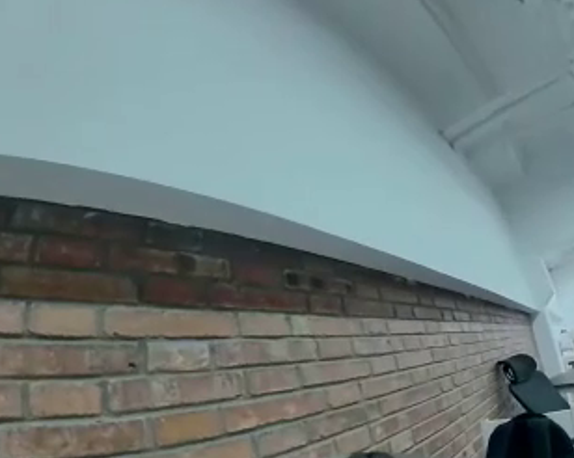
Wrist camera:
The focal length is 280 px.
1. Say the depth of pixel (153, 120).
It's roughly 501 mm from the lens.
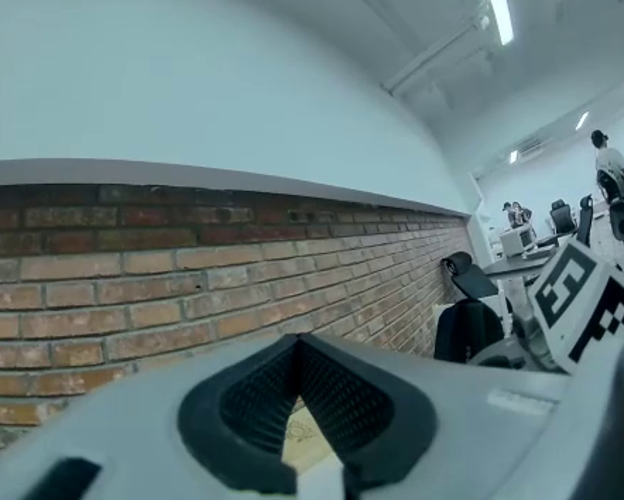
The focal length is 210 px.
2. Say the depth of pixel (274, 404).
It's roughly 84 mm from the lens.
